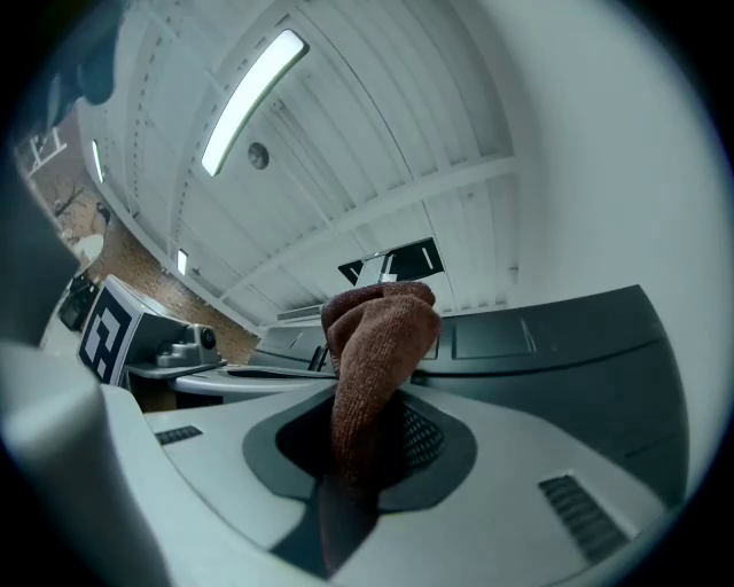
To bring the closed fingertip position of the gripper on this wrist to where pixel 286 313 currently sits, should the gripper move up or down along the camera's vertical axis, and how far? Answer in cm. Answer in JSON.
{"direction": "down", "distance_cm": 30.4}

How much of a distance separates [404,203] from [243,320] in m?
4.751

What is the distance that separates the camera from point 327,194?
1.348 m

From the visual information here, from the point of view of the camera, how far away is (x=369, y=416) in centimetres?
7.3

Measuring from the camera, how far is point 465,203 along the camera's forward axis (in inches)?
44.74

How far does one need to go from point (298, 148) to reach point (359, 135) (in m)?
0.493

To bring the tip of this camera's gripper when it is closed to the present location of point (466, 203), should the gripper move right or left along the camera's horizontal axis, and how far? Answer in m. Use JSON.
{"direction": "right", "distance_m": 0.775}

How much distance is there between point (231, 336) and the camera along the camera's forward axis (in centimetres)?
366.2

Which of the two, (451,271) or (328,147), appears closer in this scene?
(328,147)

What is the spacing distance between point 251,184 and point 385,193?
51.77 inches

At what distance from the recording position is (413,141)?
0.908m

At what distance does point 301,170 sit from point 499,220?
1.671 meters

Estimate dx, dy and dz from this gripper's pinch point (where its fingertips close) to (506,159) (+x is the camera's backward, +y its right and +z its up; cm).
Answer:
(-59.2, 83.5, 84.4)

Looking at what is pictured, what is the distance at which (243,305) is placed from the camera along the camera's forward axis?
3737 millimetres

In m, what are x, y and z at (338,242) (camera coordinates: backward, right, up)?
(-1.744, -0.284, 0.531)

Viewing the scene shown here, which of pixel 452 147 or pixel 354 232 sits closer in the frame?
pixel 452 147

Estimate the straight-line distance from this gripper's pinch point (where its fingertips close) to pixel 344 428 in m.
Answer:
0.037

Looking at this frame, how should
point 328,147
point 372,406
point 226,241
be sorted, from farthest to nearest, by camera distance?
1. point 226,241
2. point 328,147
3. point 372,406

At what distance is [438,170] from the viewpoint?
1.007 m

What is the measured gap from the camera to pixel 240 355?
3.729 meters

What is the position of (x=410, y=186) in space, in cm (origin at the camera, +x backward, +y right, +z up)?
(-109.1, 30.9, 75.9)

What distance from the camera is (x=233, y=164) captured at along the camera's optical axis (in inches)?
46.83

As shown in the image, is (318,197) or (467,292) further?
(467,292)

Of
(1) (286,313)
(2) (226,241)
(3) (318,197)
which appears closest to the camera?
(3) (318,197)

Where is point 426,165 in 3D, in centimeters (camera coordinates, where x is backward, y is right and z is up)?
(-101.4, 41.8, 89.6)

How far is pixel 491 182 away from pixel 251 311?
4.912 m

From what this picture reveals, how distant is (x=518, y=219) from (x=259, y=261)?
3025 mm
